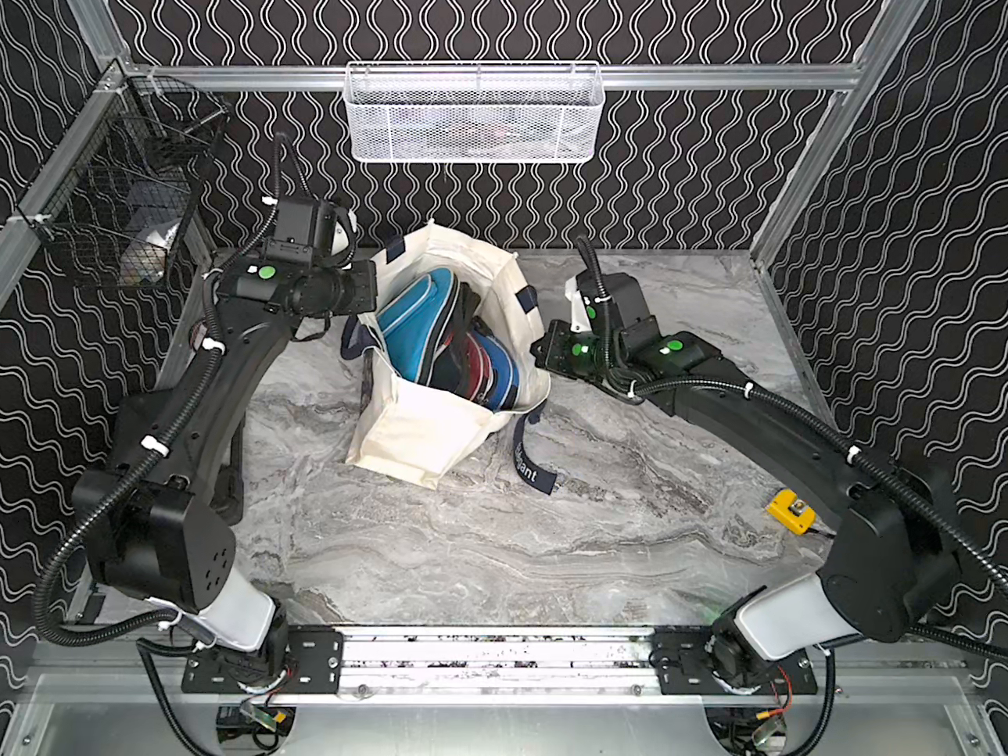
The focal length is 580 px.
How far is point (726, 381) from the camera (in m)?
0.546
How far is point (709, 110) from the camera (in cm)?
102.2
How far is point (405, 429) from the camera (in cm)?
80.8
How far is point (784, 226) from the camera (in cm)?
118.3
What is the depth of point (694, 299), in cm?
116.2
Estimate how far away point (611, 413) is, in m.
0.999
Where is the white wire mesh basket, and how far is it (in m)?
(475, 110), 1.296 m
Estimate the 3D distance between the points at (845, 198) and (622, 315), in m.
0.653
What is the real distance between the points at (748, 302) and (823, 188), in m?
0.245
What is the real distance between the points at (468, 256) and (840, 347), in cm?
67.5
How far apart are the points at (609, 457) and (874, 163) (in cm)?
63.8
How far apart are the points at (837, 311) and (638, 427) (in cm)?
41.3
